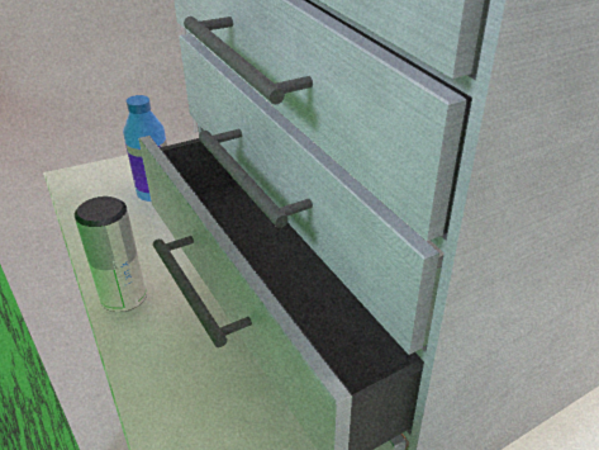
What's nearer the camera in this picture, the can seen at (112, 252) or the surface at (533, 387)?
surface at (533, 387)
Camera-wise, the surface at (136, 160) or the surface at (343, 203), which is closer?
surface at (343, 203)
What's the z-distance of the surface at (328, 225) from the camera in m? Roughly is fine. Just the number.
0.46
distance from camera to the surface at (266, 232) in m? Roughly is fine. Just the number.
0.68
What's the camera's distance to the surface at (579, 336) in m? Roughly is fine. Just the number.
0.52
the depth at the surface at (237, 347) in m? Roughly is fine. Just the number.
0.69
How distant is the can seen at (112, 252) from the surface at (328, 225) in m? Roughly is fine. Just the number.
0.32
